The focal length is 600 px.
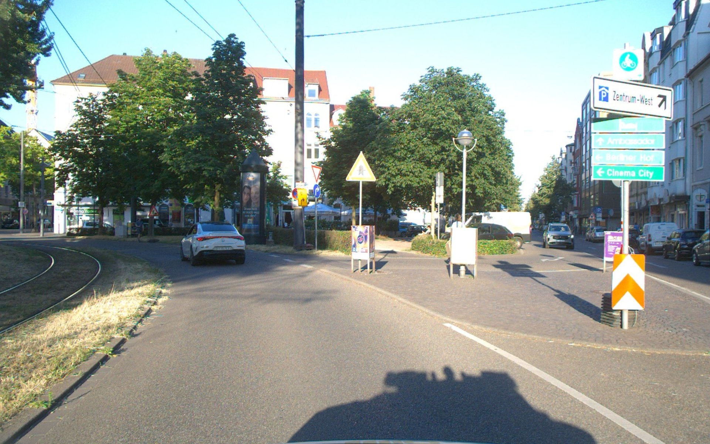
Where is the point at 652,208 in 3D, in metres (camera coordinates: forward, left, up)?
(51.17, -25.03, 0.84)

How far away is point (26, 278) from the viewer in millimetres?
16712

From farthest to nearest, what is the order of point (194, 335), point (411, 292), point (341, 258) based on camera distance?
point (341, 258)
point (411, 292)
point (194, 335)

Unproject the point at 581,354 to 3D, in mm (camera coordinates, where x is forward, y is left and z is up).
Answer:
(7007, -2594, -1521)

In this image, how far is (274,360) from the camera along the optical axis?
6864mm

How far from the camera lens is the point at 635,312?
10330 millimetres

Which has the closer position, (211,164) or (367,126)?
(211,164)

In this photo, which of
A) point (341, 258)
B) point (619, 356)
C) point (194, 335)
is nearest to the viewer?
point (619, 356)

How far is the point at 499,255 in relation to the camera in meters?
27.7

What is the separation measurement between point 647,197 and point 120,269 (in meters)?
47.7

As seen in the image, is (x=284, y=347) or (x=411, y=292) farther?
(x=411, y=292)

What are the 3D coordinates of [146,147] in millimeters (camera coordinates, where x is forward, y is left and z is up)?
(41670, 14921, 4710)

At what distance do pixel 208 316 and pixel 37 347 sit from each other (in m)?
2.85

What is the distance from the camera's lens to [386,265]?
20.3 meters

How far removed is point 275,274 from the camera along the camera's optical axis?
1752cm

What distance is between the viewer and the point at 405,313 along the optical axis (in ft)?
33.2

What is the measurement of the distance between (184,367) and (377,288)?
7.29m

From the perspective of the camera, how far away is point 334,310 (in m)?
10.6

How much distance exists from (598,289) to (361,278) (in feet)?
19.4

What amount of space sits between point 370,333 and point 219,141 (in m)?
29.9

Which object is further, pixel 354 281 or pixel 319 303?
pixel 354 281

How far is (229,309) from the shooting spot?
10.7 meters

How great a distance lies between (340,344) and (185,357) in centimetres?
189
